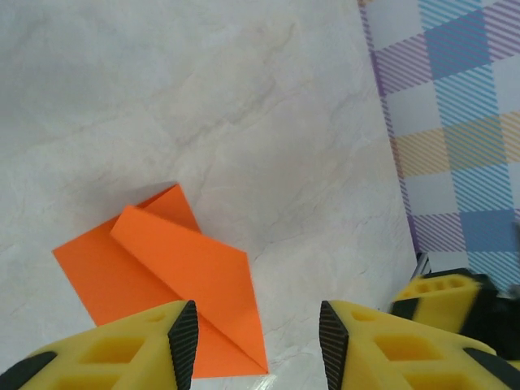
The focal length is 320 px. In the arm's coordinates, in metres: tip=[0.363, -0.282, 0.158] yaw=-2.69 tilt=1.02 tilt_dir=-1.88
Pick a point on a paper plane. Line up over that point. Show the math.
Paper plane: pixel (175, 276)
Spot straight below the gripper: (79, 291)
Error right in the image ≈ 0.051 m
Error up in the image ≈ 0.007 m
Image right, in the arm's axes = (cos(yaw), sin(yaw)) = (cos(-2.69), sin(-2.69)) = (-0.900, -0.436)
Image up, in the arm's axes = (-sin(yaw), cos(yaw)) = (0.436, -0.900)
Move = error right * image right + error up * image up = 0.051 * (-0.900, -0.436) + 0.007 * (0.436, -0.900) = (-0.043, -0.029) m
New position = tip + move = (0.363, -0.282) + (-0.043, -0.029) = (0.320, -0.311) m
Length of the move = sqrt((-0.043)^2 + (-0.029)^2) = 0.052 m
Lined up before moving (within 0.02 m)? 0.052 >= 0.02, so no
